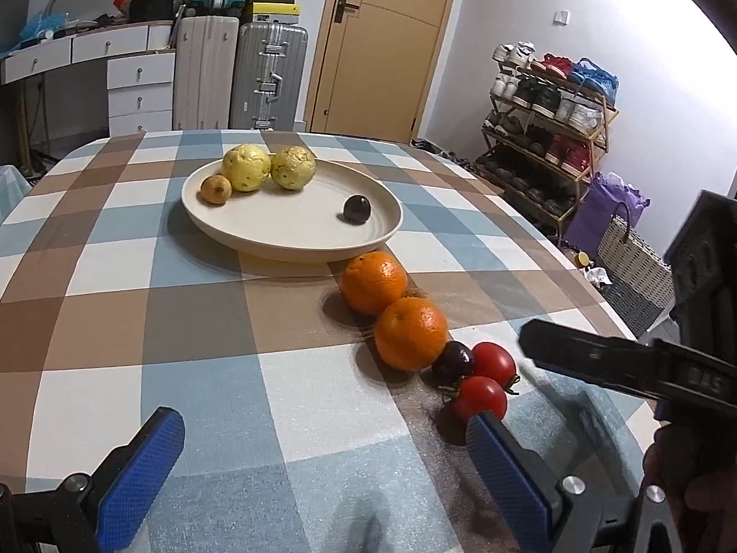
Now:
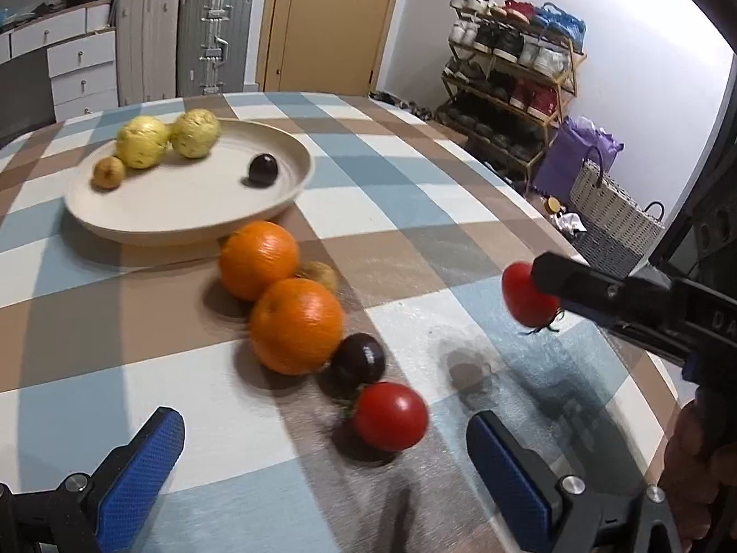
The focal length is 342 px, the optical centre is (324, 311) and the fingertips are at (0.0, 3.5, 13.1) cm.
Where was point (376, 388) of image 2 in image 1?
[473, 379]
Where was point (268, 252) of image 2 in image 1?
[390, 276]
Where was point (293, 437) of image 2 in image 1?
[405, 419]
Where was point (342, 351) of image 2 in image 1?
[443, 354]
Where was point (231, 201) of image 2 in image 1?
[332, 232]
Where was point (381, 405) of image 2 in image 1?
[477, 390]
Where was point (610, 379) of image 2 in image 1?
[624, 405]
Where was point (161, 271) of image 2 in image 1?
[277, 282]
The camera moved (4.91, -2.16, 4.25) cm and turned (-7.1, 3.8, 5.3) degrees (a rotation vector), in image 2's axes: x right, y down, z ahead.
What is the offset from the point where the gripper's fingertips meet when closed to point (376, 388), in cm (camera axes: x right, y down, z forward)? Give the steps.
Same point in image 1: (473, 379)
Lens distortion: too large to triangulate
Estimated depth ≈ 13.0 cm
Right of the camera = (x - centre x) · depth / focal length = (376 - 324) · 13.0 / 342 = 2.0 cm
Down from the camera = (y - centre y) · depth / focal length = (388 - 311) · 13.0 / 342 = 2.9 cm
Offset = (right, down, depth) - fingertips = (2.0, 2.9, 13.0) - (0.0, 3.5, 13.1) = (2.0, -0.6, -0.1) cm
If I closed now, would that point be between the fingertips? maybe
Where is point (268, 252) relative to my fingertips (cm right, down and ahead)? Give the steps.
Same point in image 1: (390, 276)
Lens distortion: small
Without the rotation = (390, 276) rotated by (7.1, -3.8, -5.3) degrees = (362, 228)
Parallax in x = 362 - 268 = 94 px
Pixels from centre = 362 - 324 = 38 px
Depth = (focal length · move right - pixels from centre · move ahead) / parallax = (342 · 4.91 - 38 · 4.25) / 94 = (1679.22 - 161.5) / 94 = 1517.72 / 94 = 16.1 cm
Right of the camera = (x - centre x) · depth / focal length = (268 - 324) · 16.1 / 342 = -2.6 cm
Down from the camera = (y - centre y) · depth / focal length = (252 - 311) · 16.1 / 342 = -2.8 cm
Offset = (right, down, depth) - fingertips = (-2.6, -2.8, 16.1) - (0.0, 3.5, 13.1) = (-2.6, -6.3, 3.0) cm
If I closed now, would that point be between the fingertips? no
